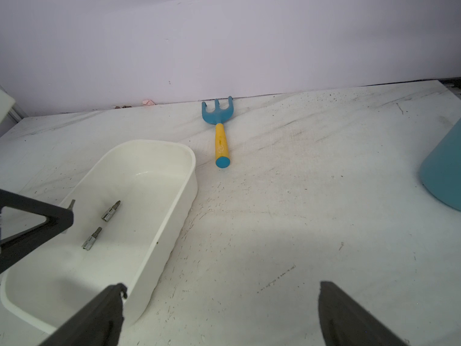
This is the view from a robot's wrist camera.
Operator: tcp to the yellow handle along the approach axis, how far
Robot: 272 mm
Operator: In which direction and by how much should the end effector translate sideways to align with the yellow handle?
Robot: 5 mm right
